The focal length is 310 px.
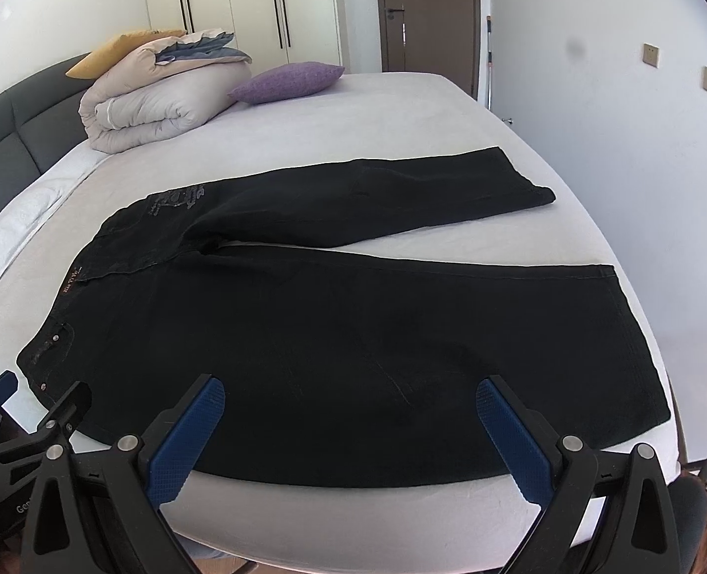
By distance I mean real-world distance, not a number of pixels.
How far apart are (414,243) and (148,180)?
0.699 metres

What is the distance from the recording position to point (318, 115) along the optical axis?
0.773 meters

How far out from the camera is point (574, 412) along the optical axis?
8.05 inches

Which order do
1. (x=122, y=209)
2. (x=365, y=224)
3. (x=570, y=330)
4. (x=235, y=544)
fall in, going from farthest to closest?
(x=122, y=209) > (x=365, y=224) > (x=570, y=330) > (x=235, y=544)

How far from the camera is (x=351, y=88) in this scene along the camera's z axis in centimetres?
105.5

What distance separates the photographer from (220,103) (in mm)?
1049

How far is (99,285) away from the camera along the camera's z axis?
36.2 cm

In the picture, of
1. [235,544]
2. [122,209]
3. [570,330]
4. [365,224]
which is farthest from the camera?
[122,209]

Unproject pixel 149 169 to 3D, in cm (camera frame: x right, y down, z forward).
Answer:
(-58.4, -34.1, 69.3)

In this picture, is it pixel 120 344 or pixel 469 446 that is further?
pixel 120 344

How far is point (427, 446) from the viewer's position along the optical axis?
0.209 metres

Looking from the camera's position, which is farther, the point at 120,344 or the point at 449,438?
the point at 120,344

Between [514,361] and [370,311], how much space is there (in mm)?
148

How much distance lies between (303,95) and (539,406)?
128.2cm

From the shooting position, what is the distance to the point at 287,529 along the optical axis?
17.3 centimetres

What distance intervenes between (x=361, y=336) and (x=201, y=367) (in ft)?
0.529

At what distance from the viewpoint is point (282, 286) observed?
1.083 ft

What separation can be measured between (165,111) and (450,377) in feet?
4.349

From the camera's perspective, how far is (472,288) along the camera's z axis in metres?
0.309

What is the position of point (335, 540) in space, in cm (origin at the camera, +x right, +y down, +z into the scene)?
(-1.3, 18.4, 16.7)

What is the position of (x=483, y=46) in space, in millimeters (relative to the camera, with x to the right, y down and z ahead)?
(1214, -2267, 2028)

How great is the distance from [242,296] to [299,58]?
8.532 feet

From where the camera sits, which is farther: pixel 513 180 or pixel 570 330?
pixel 513 180
